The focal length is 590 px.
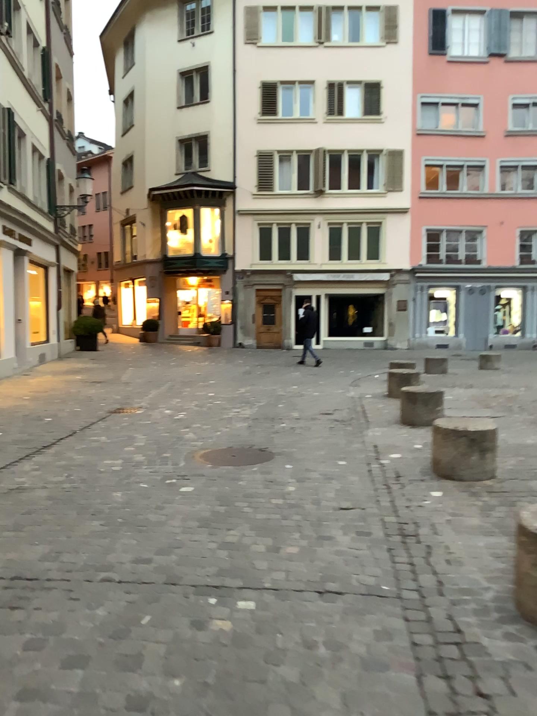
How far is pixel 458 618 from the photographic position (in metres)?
2.53

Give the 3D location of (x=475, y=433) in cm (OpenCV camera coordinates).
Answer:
(166, 66, 471)

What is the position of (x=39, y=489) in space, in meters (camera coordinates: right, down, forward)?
(-1.67, 1.02, 4.32)

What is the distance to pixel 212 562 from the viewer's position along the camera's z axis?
3.06 meters

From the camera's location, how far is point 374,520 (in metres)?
3.71

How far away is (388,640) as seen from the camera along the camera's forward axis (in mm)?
2363

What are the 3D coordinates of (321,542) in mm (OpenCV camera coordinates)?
(308, 1090, 3346)

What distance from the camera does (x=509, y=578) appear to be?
2857 mm

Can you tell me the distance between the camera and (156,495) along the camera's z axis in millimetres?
4172

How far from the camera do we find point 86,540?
3.35 meters

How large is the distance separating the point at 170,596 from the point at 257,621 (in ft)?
1.47

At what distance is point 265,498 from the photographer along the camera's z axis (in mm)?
4148

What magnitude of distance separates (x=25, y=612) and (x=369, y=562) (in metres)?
1.67

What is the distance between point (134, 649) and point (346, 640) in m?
0.83

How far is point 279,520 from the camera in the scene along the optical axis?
370cm
